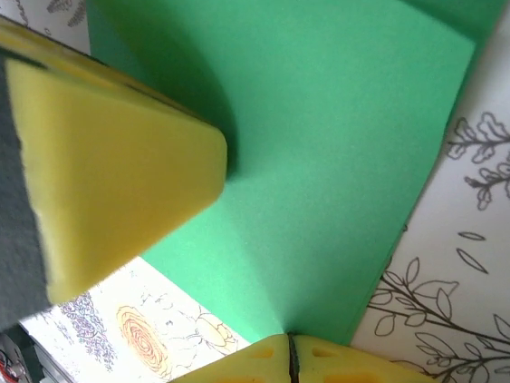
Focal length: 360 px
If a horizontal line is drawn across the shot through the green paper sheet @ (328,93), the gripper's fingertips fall below it.
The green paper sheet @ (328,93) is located 0.065 meters from the end effector's fingertips.
